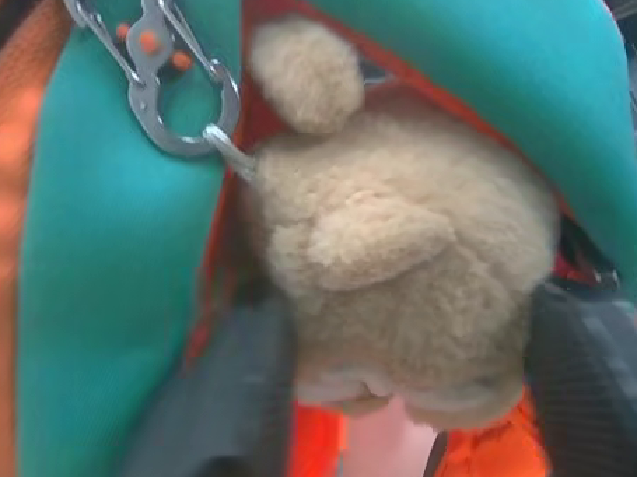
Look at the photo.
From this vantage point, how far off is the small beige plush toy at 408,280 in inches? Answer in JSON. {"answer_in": 3}
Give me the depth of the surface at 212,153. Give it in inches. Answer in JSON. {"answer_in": 3}
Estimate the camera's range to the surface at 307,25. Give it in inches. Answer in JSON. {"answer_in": 3}
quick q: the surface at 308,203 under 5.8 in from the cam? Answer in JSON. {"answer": true}
